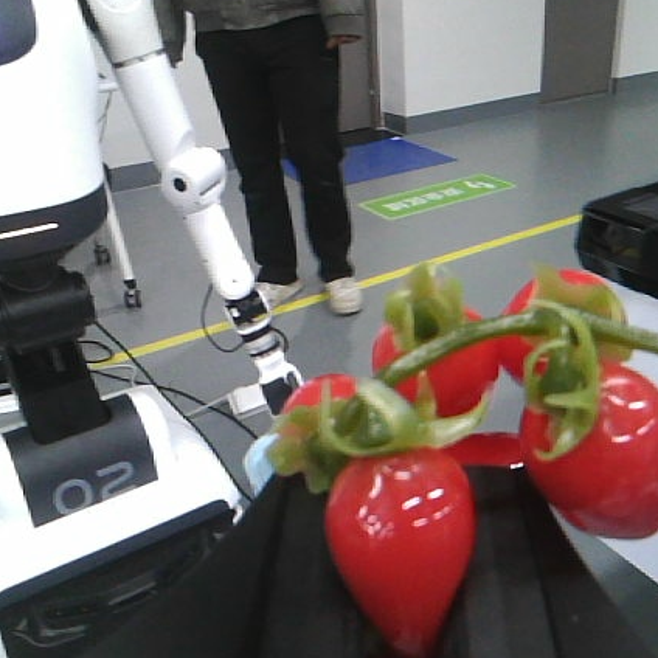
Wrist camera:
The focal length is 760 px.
> Please, the length of the glossy red fruit near column 399, row 511? No need to be exact.
1 in
